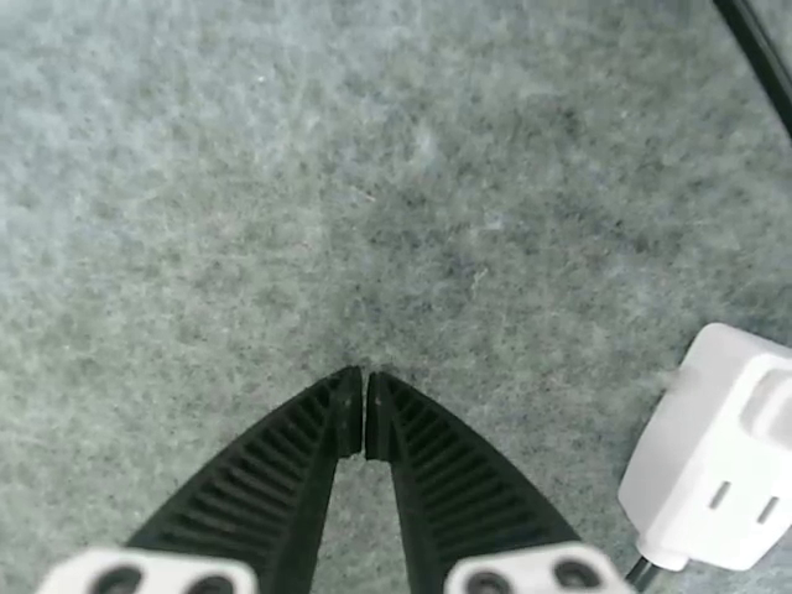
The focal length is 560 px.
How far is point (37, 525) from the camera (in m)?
0.13
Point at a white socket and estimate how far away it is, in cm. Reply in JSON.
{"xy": [713, 451], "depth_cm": 11.4}
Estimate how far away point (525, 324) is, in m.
0.12
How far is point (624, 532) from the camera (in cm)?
14.2
